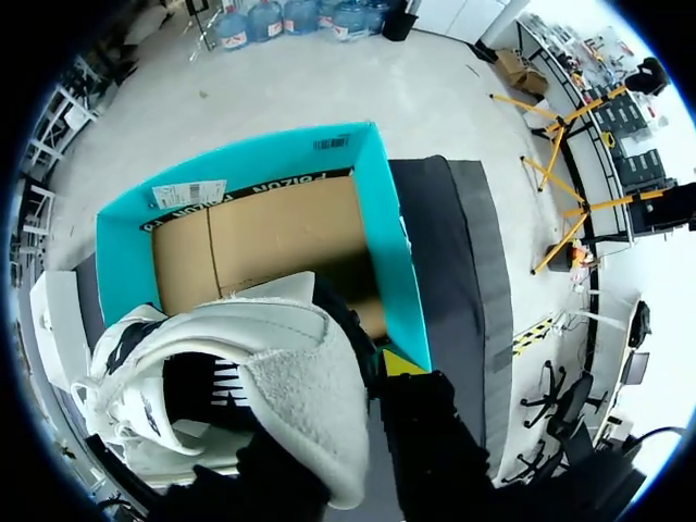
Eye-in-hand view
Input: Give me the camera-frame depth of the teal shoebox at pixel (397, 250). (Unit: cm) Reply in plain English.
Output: The depth of the teal shoebox at pixel (397, 250) is 23.6 cm.
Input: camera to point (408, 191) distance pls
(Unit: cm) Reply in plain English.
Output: The range from the camera to point (408, 191) is 38.1 cm.
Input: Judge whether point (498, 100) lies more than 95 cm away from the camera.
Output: yes
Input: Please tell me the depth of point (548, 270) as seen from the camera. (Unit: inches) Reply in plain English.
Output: Looking through the camera, point (548, 270) is about 55.0 in away.
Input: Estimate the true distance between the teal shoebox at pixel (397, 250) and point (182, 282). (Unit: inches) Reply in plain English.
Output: Measured point to point, the teal shoebox at pixel (397, 250) and point (182, 282) are 13.9 in apart.
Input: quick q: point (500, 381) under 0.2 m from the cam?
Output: no
